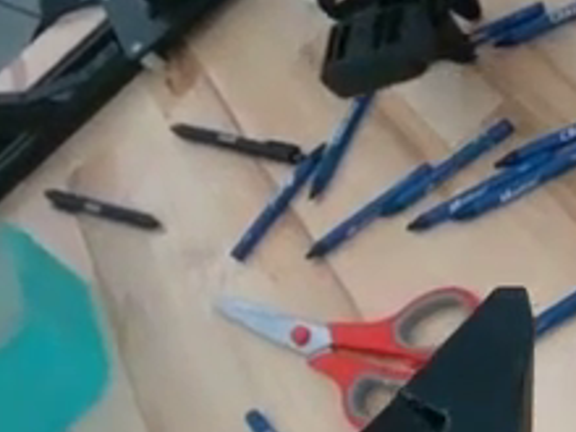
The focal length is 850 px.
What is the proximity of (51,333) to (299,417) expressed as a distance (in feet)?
0.529

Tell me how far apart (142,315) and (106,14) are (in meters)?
0.298

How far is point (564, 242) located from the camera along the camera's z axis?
39.2cm

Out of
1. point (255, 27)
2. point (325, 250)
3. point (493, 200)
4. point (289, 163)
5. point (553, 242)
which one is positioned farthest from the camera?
point (255, 27)

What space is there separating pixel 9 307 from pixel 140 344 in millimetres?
114

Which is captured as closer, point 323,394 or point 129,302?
point 323,394

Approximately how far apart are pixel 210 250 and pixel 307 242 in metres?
0.077

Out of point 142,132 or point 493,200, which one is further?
point 142,132

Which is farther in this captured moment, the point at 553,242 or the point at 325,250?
the point at 325,250

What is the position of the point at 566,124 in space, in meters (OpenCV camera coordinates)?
(0.146, -0.048, 0.426)

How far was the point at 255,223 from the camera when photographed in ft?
1.739

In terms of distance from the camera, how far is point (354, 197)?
497 millimetres

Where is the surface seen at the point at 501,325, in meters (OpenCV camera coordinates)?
(0.023, 0.012, 0.090)

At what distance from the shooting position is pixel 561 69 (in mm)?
446

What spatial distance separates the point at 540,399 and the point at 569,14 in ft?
0.735

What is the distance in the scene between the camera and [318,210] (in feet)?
1.671

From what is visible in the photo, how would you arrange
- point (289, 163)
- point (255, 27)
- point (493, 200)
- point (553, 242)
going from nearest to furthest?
point (553, 242) < point (493, 200) < point (289, 163) < point (255, 27)

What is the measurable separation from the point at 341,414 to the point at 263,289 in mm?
105

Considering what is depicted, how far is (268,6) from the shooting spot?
2.161ft

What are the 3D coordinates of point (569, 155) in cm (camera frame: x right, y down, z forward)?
(14.1, -3.0, 40.9)

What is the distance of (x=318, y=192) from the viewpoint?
51.4 cm

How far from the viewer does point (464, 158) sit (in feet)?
1.487

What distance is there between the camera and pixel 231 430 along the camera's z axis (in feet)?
1.525
